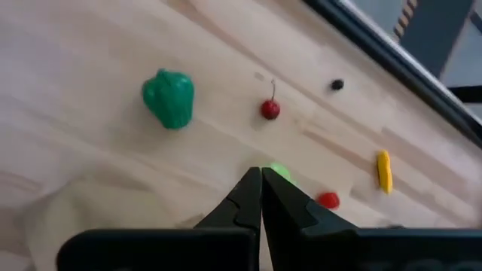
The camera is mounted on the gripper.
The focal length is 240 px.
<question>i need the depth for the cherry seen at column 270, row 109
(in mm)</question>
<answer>284 millimetres</answer>
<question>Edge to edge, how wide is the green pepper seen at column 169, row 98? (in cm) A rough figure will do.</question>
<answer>5 centimetres</answer>
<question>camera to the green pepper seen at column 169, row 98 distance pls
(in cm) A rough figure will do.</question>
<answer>22 centimetres</answer>
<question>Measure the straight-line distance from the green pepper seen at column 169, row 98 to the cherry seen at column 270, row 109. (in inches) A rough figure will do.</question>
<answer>5 inches</answer>
